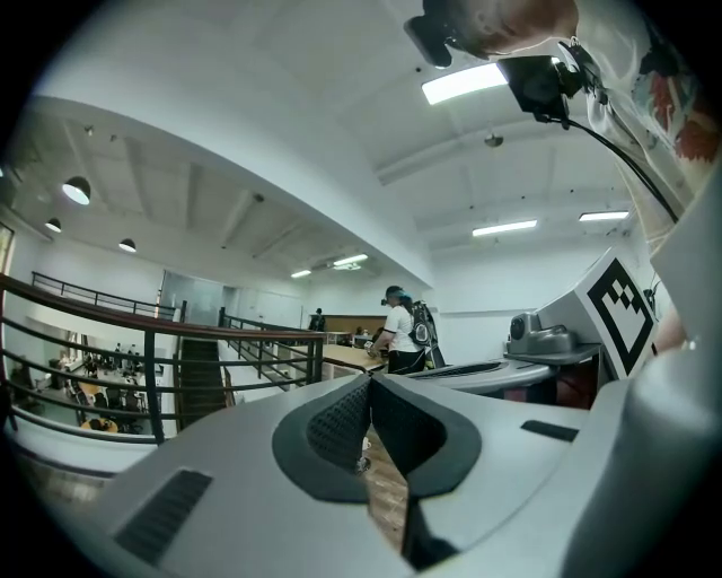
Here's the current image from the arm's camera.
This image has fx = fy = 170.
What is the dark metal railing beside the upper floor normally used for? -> Preventing people from falling
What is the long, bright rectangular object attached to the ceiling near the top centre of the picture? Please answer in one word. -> Light
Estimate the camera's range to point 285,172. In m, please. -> It's roughly 1.26 m from the lens.
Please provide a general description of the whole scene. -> The photo shows a white-walled interior with an upper level that overlooks a lower floor through dark railings. A person in a white top stands at a table in the middle distance, while a grey gripper with dark, textured fingers fills the foreground. Bright rectangular lights and round hanging lamps are visible overhead.
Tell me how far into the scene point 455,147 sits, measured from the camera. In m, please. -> Looks like 1.86 m.
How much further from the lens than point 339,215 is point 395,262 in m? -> 1.00 m behind.
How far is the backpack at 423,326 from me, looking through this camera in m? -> About 1.55 m.
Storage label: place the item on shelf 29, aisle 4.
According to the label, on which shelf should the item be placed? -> The item should be placed on shelf 29.
